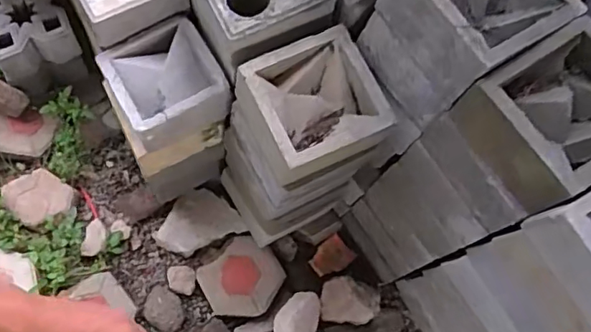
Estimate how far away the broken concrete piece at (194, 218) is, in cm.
137.9
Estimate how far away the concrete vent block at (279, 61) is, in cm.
93.9
